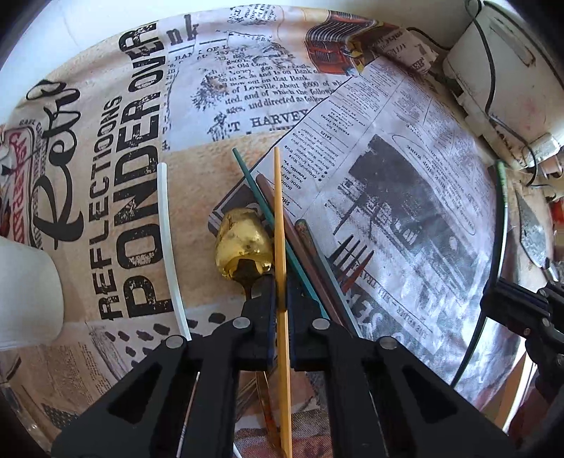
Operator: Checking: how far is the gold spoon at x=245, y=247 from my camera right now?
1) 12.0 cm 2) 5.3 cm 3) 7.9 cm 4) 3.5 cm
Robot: 1
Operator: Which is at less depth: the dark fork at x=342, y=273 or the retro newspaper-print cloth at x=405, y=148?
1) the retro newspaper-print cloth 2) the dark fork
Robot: 2
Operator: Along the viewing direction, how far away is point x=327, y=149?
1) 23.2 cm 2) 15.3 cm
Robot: 2
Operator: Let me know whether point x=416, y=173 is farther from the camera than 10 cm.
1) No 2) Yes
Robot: 2
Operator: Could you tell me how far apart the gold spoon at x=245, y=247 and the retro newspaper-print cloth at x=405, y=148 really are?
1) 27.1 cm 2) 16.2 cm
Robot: 2
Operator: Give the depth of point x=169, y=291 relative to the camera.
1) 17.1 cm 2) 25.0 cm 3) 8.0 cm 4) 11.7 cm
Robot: 4
